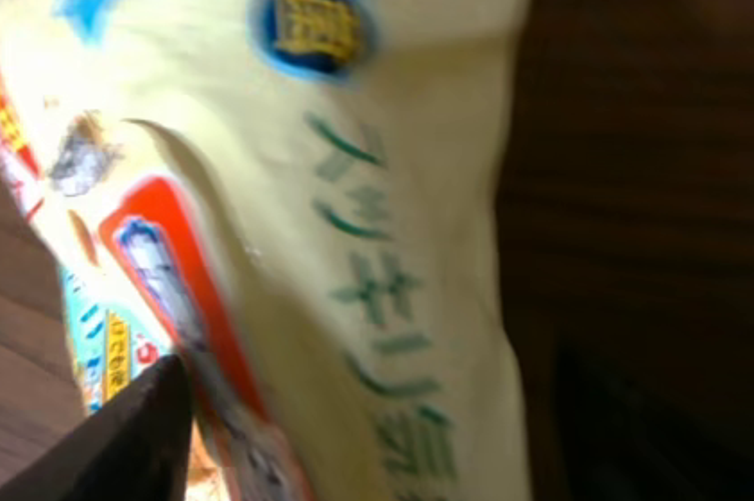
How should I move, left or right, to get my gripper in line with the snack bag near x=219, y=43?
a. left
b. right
a.
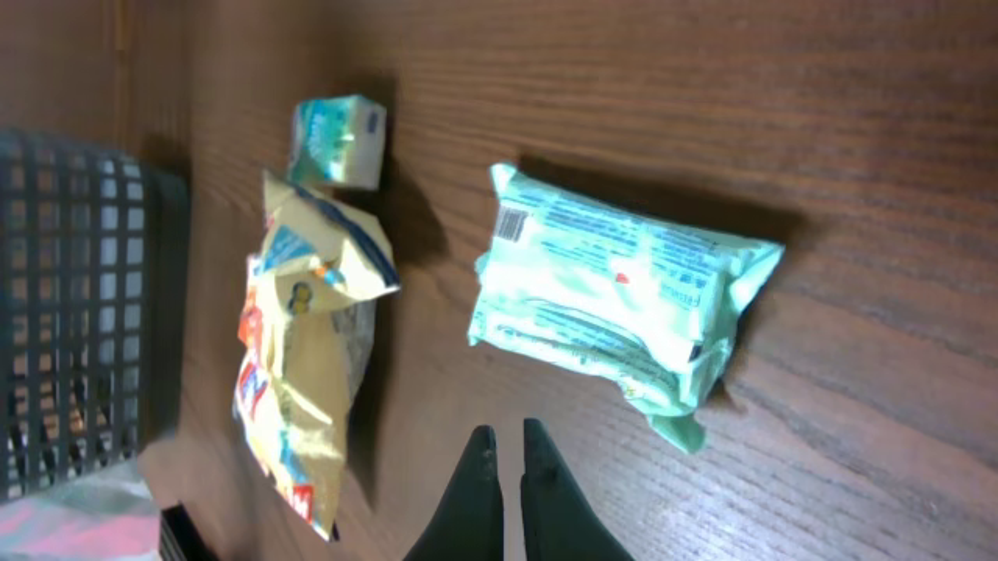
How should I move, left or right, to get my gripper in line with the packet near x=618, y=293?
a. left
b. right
b.
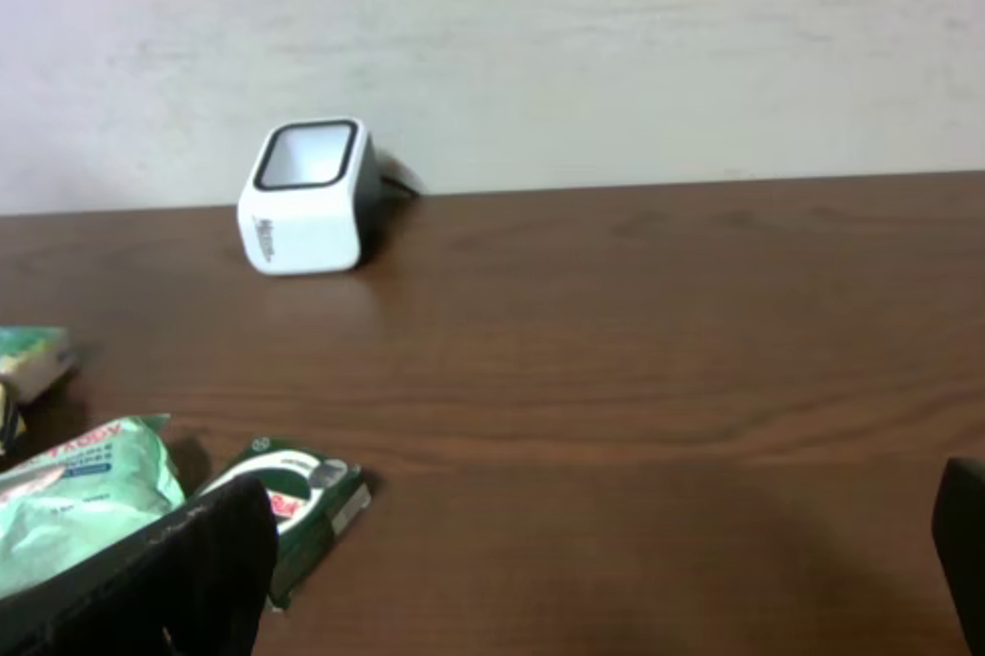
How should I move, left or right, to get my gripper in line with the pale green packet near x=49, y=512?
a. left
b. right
a.
